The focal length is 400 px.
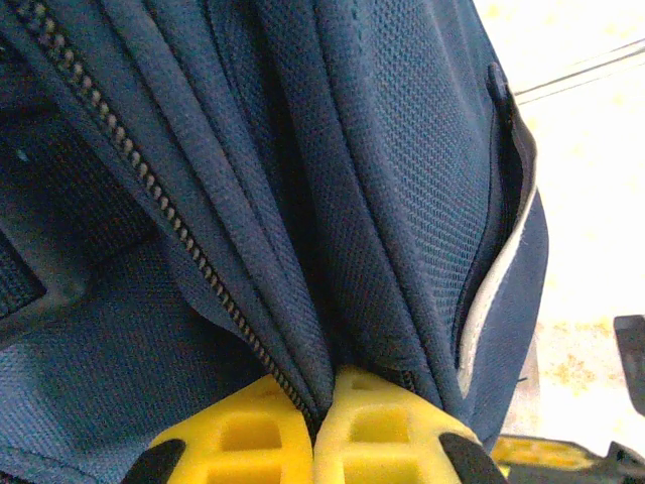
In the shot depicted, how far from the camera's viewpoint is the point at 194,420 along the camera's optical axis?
2.70 inches

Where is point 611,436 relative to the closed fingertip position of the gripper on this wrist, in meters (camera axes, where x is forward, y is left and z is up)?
(0.452, -0.406, -0.233)

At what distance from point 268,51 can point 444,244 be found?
5.5 centimetres

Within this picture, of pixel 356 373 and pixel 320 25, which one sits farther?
pixel 356 373

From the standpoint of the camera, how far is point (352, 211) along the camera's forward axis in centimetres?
6.6

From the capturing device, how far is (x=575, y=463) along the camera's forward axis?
15.2 cm

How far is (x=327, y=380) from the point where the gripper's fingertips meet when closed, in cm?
2.3

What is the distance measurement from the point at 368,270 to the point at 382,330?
0.042 feet

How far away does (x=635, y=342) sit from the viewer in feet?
0.53

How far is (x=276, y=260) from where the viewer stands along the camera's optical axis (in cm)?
6.3

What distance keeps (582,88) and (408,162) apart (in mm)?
771

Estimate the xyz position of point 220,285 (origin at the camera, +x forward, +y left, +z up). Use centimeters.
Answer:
(6.2, 1.5, -0.7)

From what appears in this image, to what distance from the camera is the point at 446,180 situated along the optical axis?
0.09 metres

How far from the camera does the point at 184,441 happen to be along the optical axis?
0.206 ft

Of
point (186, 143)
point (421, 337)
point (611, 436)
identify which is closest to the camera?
point (186, 143)

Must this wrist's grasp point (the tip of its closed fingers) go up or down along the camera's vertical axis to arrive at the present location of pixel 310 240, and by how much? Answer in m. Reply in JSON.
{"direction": "up", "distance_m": 0.035}

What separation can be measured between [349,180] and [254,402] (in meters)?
0.04

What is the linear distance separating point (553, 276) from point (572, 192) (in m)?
0.14

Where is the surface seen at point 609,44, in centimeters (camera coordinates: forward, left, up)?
(61.6, -45.7, 31.0)

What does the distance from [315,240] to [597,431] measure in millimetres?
680

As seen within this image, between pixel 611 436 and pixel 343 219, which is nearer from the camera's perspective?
pixel 343 219

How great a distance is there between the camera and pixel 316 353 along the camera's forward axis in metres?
0.07

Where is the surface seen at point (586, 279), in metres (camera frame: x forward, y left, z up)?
(0.606, -0.414, -0.057)

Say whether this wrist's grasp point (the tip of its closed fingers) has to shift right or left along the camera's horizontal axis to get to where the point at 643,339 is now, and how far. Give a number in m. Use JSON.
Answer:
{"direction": "right", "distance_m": 0.130}

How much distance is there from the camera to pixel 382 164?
0.210ft

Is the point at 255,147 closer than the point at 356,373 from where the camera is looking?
Yes

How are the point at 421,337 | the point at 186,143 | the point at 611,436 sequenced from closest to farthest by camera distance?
the point at 186,143 < the point at 421,337 < the point at 611,436
